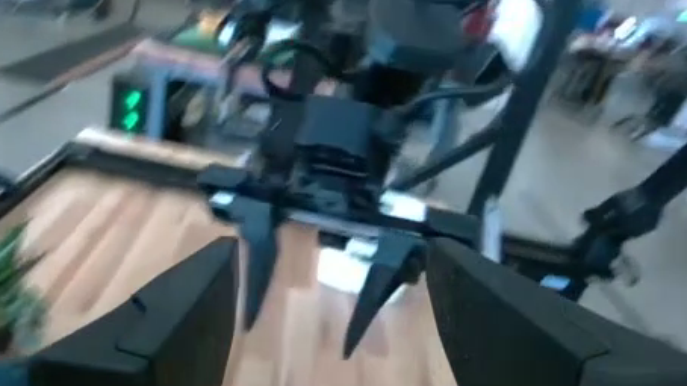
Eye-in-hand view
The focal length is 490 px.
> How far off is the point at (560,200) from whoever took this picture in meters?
about 3.65 metres
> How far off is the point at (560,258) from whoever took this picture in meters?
about 0.94 metres
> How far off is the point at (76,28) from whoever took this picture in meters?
about 4.79 metres
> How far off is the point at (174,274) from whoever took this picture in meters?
about 0.08 metres
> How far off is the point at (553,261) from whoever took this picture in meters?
about 0.93 metres
